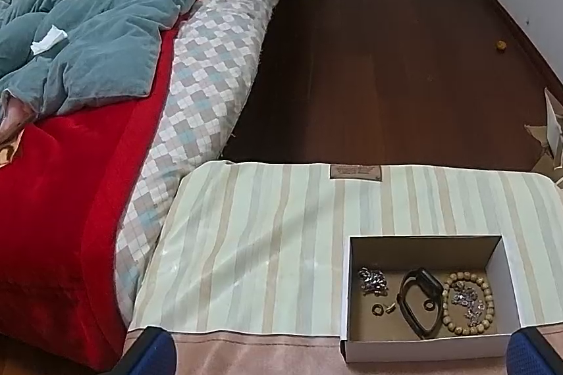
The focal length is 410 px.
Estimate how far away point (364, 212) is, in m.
0.54
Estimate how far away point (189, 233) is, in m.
0.53
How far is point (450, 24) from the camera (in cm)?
184.0
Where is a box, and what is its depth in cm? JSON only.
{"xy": [458, 247], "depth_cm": 44.5}
